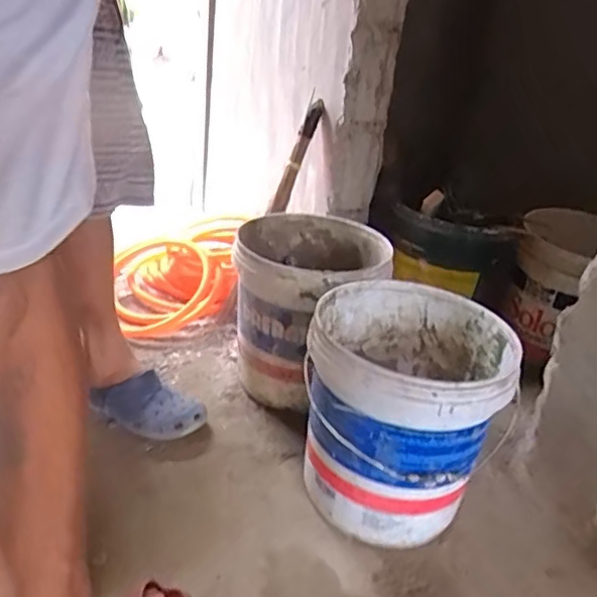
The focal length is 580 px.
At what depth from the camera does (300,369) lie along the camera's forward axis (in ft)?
3.619

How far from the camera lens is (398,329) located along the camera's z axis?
41.29 inches

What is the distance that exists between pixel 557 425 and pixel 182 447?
65.2cm

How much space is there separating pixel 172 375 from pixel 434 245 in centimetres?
67.2

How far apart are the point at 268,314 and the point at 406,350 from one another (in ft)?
0.861

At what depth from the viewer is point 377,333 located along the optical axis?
1.057 meters

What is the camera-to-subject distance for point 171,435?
1.045 metres

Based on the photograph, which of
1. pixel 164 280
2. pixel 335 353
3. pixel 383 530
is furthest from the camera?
pixel 164 280

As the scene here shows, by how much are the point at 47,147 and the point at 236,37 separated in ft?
5.483

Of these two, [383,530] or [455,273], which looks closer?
[383,530]

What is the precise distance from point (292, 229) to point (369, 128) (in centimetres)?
32.8

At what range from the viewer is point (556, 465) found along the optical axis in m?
0.984

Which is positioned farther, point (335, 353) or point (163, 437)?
point (163, 437)

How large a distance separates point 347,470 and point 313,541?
0.440ft

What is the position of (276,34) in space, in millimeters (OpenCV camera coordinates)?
(-59, -713, 1574)

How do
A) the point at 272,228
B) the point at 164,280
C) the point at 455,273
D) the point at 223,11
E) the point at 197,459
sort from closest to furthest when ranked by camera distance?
the point at 197,459 → the point at 272,228 → the point at 455,273 → the point at 164,280 → the point at 223,11

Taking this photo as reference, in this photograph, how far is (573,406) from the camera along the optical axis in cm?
92.4

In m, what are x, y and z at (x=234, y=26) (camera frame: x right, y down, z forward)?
(-0.196, -0.832, 1.782)

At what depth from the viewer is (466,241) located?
4.376ft

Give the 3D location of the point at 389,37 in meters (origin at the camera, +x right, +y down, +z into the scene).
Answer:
(0.201, -0.574, 1.282)

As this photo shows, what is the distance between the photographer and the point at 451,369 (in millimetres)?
1014

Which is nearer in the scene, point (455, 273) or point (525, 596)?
point (525, 596)

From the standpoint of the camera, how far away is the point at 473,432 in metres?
0.810
